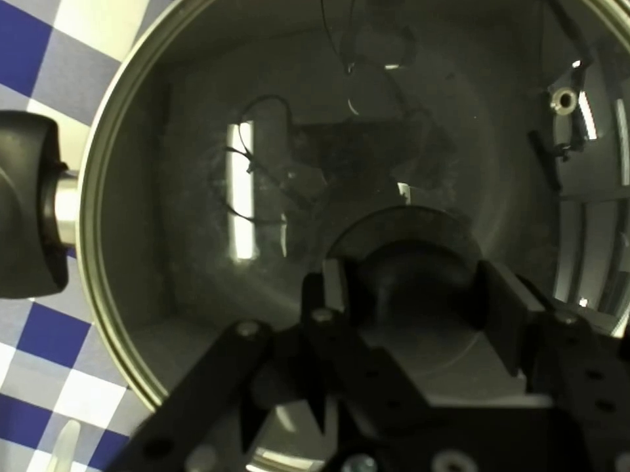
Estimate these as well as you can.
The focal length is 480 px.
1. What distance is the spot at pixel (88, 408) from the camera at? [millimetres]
~375 mm
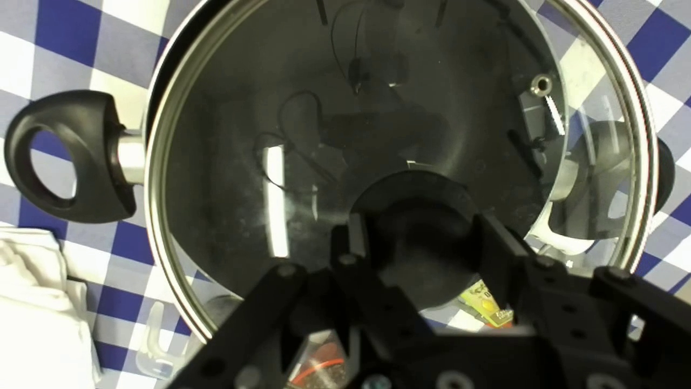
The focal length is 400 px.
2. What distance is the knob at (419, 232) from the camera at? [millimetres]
~148 mm
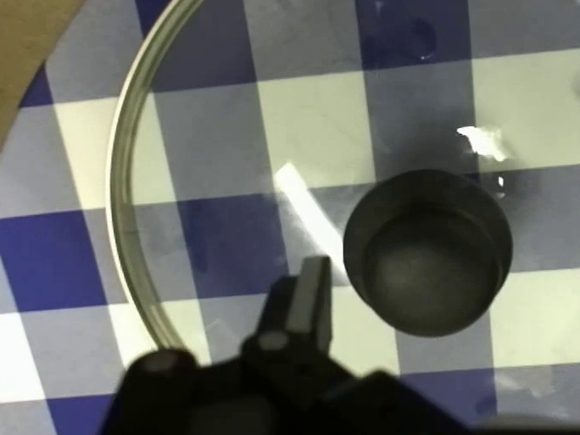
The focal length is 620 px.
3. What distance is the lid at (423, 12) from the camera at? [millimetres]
~216 mm
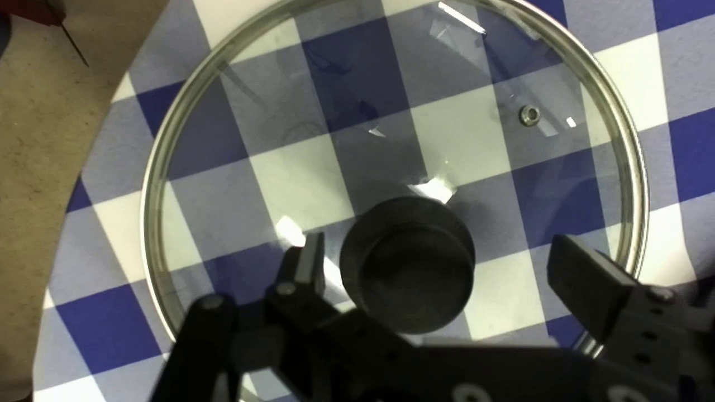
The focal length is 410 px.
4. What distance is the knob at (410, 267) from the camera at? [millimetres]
~149 mm
